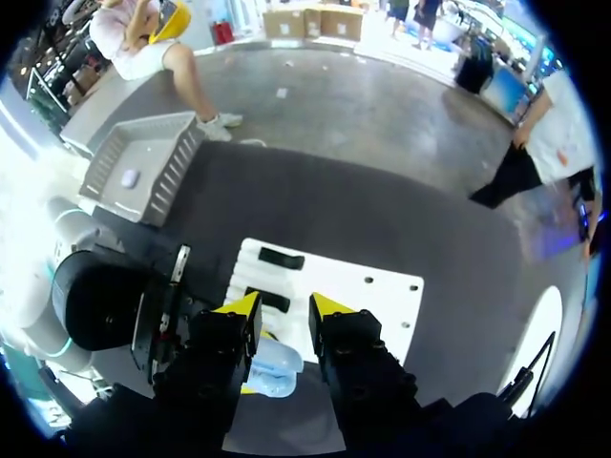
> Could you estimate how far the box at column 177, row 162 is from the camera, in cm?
roughly 32.8 centimeters
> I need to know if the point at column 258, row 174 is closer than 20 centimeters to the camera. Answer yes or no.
no
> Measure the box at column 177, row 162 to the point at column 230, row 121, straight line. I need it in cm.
roughly 123.7 centimeters
